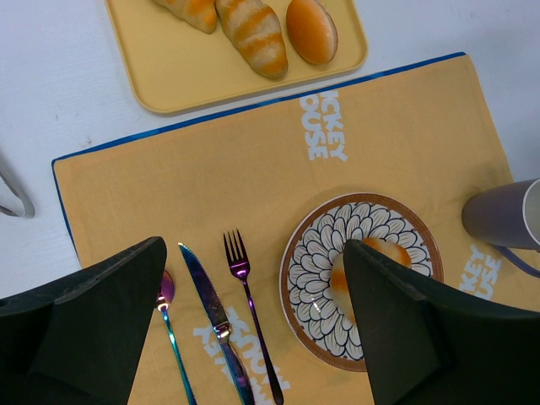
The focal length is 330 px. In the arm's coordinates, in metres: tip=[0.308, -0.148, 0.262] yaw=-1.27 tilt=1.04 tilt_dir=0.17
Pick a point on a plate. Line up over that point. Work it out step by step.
Plate: pixel (359, 215)
Going straight down, the gripper lands at: (217, 250)
Error right in the picture ≈ 0.171 m
Error up in the picture ≈ 0.043 m
Picture right, in the arm's axes = (cos(yaw), sin(yaw)) = (cos(-1.27), sin(-1.27)) = (0.296, -0.955)
Picture up, in the arm's axes = (-sin(yaw), cos(yaw)) = (0.955, 0.296)
Move = error right × picture right + error up × picture up = 0.171 × (0.296, -0.955) + 0.043 × (0.955, 0.296) = (0.092, -0.151) m
Target = tip + move = (0.308, -0.148) + (0.092, -0.151) = (0.400, -0.299) m
Length of the move = √(0.092² + (-0.151)²) = 0.177 m
Already lined up (within 0.02 m)? 0.177 ≥ 0.02, so no
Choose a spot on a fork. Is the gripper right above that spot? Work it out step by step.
Fork: pixel (234, 251)
Going straight down, the gripper lands at: (217, 250)
Error right in the picture ≈ 0.020 m
Error up in the picture ≈ -0.001 m
Picture right, in the arm's axes = (cos(yaw), sin(yaw)) = (cos(-1.27), sin(-1.27)) = (0.296, -0.955)
Picture up, in the arm's axes = (-sin(yaw), cos(yaw)) = (0.955, 0.296)
Move = error right × picture right + error up × picture up = 0.020 × (0.296, -0.955) + (-0.001) × (0.955, 0.296) = (0.005, -0.019) m
Target = tip + move = (0.308, -0.148) + (0.005, -0.019) = (0.313, -0.167) m
Length of the move = √(0.005² + (-0.019)²) = 0.01965 m
Lined up (within 0.02 m)? 0.01965 < 0.02, so yes
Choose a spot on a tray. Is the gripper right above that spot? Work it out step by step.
Tray: pixel (182, 67)
Going straight down, the gripper lands at: (217, 250)
Error right in the picture ≈ -0.048 m
Error up in the picture ≈ 0.217 m
Picture right, in the arm's axes = (cos(yaw), sin(yaw)) = (cos(-1.27), sin(-1.27)) = (0.296, -0.955)
Picture up, in the arm's axes = (-sin(yaw), cos(yaw)) = (0.955, 0.296)
Move = error right × picture right + error up × picture up = -0.048 × (0.296, -0.955) + 0.217 × (0.955, 0.296) = (0.193, 0.110) m
Target = tip + move = (0.308, -0.148) + (0.193, 0.110) = (0.501, -0.038) m
Length of the move = √(0.193² + 0.110²) = 0.222 m
Lined up (within 0.02 m)? 0.222 ≥ 0.02, so no
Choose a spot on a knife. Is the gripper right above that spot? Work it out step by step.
Knife: pixel (213, 305)
Going straight down, the gripper lands at: (217, 250)
Error right in the picture ≈ -0.004 m
Error up in the picture ≈ -0.064 m
Picture right, in the arm's axes = (cos(yaw), sin(yaw)) = (cos(-1.27), sin(-1.27)) = (0.296, -0.955)
Picture up, in the arm's axes = (-sin(yaw), cos(yaw)) = (0.955, 0.296)
Move = error right × picture right + error up × picture up = -0.004 × (0.296, -0.955) + (-0.064) × (0.955, 0.296) = (-0.062, -0.015) m
Target = tip + move = (0.308, -0.148) + (-0.062, -0.015) = (0.246, -0.163) m
Length of the move = √((-0.062)² + (-0.015)²) = 0.064 m
Lined up (within 0.02 m)? 0.064 ≥ 0.02, so no
